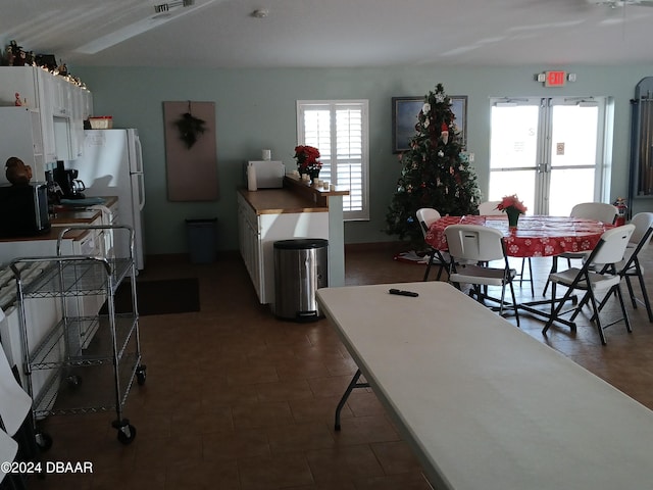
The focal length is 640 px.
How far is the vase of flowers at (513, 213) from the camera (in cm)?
517.6
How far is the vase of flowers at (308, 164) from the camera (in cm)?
647.3
